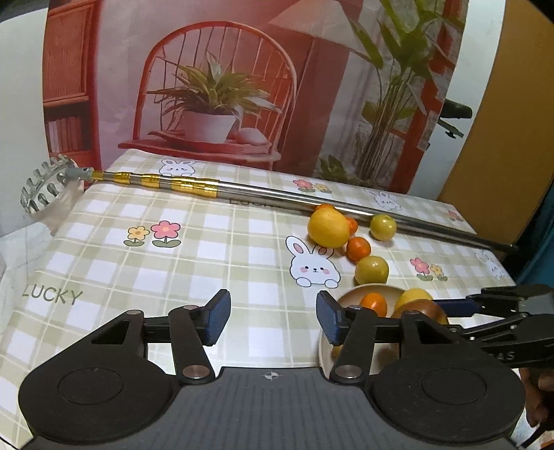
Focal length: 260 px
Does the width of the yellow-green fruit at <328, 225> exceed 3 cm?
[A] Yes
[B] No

[A]

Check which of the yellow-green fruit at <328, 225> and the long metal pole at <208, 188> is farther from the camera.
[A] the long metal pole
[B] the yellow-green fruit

[A]

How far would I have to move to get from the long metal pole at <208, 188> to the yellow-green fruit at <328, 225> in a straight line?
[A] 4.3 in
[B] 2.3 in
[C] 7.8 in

[C]

